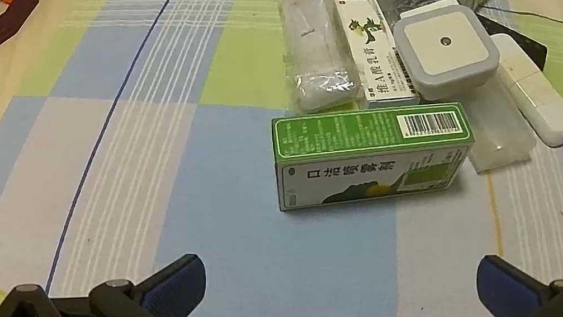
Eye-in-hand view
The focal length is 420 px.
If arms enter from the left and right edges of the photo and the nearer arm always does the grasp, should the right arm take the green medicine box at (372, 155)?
yes
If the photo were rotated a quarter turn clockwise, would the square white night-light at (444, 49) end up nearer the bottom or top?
bottom
